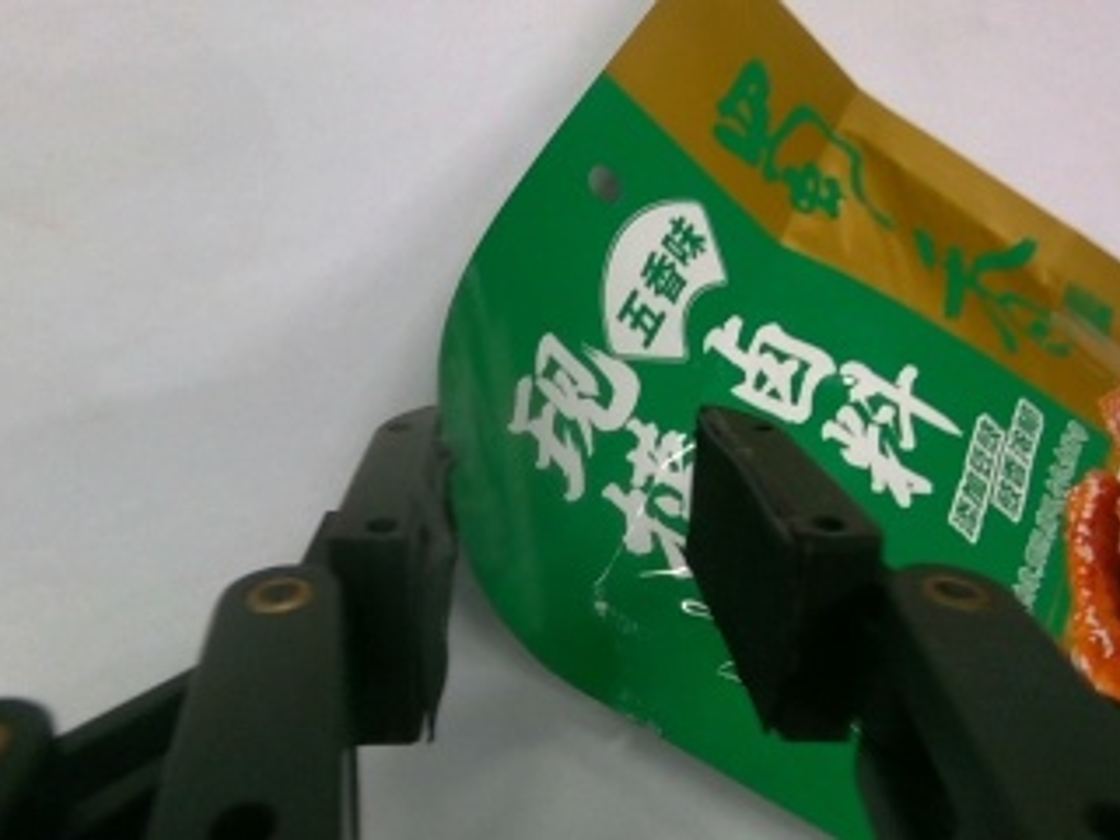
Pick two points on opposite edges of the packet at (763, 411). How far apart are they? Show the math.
Physical size ≈ 13.1 cm
Edges: (499, 214), (1061, 632)
Size in pixels = √((1061 - 499)² + (632 - 214)²) = 700 px
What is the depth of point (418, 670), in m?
0.075
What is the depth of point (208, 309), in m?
0.131
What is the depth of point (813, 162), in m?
0.172
